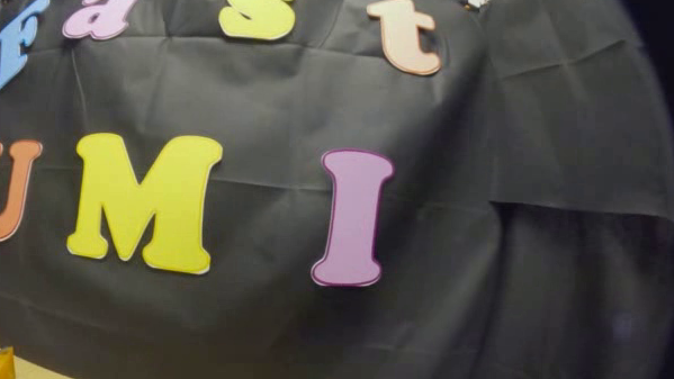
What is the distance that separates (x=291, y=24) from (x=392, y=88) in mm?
291

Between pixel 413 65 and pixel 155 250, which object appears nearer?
pixel 155 250

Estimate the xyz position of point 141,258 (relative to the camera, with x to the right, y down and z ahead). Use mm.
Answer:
(-410, 155, 690)

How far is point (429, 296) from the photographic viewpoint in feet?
2.686

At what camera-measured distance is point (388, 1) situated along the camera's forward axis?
91.4 centimetres

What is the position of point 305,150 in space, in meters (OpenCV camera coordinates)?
(-0.063, -0.096, 0.783)

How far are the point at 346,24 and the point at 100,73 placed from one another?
0.604 meters

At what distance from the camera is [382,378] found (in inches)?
30.06

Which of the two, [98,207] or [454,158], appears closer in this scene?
[98,207]

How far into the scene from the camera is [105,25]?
74.6 cm

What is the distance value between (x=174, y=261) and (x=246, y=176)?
25.3 cm

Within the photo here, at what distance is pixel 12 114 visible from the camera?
693 mm

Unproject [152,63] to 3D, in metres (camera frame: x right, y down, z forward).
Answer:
(-0.397, -0.357, 0.745)

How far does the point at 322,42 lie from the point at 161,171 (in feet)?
1.665

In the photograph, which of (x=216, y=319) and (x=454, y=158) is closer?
(x=216, y=319)

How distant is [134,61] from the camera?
28.98 inches

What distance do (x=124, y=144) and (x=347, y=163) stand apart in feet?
1.595

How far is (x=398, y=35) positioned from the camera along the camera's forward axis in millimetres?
901

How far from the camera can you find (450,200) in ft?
2.866

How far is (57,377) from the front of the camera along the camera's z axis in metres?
0.590

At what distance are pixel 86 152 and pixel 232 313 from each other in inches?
20.94
